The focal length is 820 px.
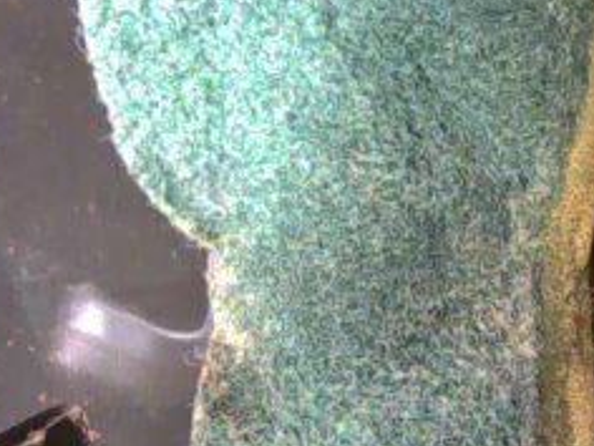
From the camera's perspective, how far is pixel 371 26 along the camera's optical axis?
88 mm

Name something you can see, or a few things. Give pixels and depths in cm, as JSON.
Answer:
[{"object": "green sponge", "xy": [366, 207], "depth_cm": 9.5}]

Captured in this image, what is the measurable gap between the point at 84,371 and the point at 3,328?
0.59 inches

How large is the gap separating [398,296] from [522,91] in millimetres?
28

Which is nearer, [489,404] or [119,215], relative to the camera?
[489,404]

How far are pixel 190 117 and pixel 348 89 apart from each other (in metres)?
0.020

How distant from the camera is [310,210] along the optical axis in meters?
0.097

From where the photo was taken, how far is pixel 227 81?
97mm

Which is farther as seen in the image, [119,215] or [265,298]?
[119,215]

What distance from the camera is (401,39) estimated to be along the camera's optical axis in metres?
0.087

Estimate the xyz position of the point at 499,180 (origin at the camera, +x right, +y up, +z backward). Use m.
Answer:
(0.023, 0.005, -0.089)

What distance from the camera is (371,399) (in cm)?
9.9

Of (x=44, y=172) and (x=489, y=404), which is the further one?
(x=44, y=172)

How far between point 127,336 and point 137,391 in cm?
1.0

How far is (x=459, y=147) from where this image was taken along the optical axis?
0.293ft

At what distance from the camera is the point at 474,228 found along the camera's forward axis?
9.1 centimetres

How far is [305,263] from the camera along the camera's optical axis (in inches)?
3.89

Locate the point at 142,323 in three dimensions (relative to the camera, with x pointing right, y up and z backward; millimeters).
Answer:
(-23, -15, -136)
